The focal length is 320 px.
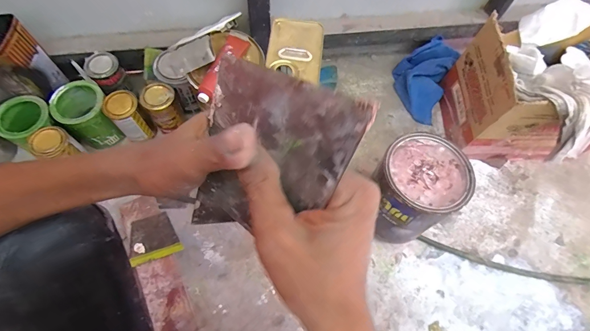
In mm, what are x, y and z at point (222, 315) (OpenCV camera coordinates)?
(-147, 304, 653)

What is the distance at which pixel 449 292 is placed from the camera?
0.688 metres

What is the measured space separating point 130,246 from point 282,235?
1.955 feet

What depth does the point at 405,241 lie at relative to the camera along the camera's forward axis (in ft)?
2.313

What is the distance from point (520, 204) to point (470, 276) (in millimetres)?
224

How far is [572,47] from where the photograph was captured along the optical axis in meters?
0.724

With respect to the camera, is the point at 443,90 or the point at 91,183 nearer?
the point at 91,183

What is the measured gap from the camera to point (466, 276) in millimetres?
702

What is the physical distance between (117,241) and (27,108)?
1.657ft

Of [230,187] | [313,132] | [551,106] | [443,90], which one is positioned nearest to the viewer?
[313,132]

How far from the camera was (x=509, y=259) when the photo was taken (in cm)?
71.3

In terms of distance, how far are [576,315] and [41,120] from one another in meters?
1.165

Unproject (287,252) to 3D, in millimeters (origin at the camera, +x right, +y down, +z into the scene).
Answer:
(-4, 51, 188)

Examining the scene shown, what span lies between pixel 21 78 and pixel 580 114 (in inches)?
40.12

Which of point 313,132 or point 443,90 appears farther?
point 443,90

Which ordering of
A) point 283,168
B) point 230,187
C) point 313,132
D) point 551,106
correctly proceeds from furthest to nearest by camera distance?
point 551,106
point 230,187
point 283,168
point 313,132

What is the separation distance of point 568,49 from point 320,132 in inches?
33.08

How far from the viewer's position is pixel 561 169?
800 millimetres

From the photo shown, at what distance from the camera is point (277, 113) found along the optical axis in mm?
193

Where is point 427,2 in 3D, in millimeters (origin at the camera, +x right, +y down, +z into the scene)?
(329, -404, 797)

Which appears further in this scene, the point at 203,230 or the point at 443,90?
the point at 443,90

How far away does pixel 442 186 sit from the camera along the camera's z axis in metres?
0.569

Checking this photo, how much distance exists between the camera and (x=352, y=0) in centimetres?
77.8
